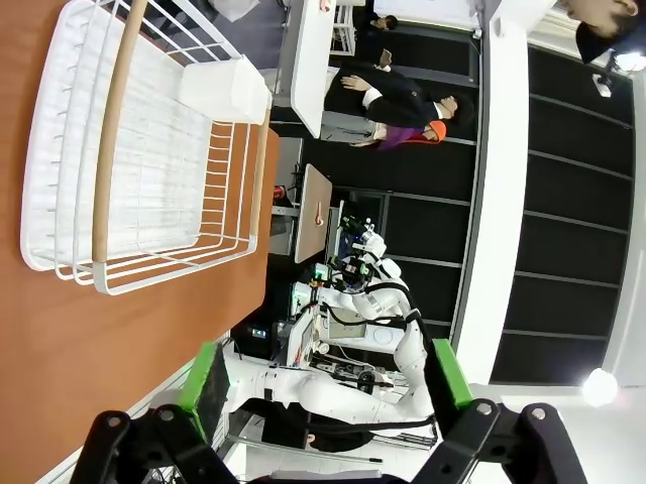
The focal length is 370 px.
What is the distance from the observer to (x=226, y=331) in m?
0.96

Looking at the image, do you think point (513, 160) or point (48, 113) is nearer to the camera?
point (48, 113)

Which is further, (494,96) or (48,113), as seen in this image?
(494,96)

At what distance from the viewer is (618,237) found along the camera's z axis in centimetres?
445.5

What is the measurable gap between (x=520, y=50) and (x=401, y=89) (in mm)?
3868

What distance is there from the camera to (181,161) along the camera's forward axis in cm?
62.3

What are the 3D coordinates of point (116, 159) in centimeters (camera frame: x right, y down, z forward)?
(-28.5, -12.2, 44.3)

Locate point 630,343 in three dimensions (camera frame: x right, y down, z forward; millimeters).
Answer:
(4667, 1451, 3961)

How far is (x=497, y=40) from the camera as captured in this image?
4.37 meters

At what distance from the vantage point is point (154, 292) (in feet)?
1.92

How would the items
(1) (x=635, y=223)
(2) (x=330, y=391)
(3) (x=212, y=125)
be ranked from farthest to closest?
(1) (x=635, y=223) > (2) (x=330, y=391) > (3) (x=212, y=125)

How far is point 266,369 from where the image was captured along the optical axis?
1098 mm

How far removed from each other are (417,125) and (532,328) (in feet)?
13.99

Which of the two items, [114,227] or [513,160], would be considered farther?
[513,160]

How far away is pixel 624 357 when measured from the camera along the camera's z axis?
4.03 m

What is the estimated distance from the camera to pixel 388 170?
532.9 centimetres

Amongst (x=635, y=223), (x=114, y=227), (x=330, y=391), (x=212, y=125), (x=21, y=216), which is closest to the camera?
(x=21, y=216)

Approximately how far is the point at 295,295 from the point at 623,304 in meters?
5.41

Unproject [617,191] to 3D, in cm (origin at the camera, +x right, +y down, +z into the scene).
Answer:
(468.7, -89.6, 439.7)

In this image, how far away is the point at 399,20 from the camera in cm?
474.3

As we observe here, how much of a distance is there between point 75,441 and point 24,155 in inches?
14.76

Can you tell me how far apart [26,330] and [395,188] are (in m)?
5.32

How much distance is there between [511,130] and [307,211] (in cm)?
396.3
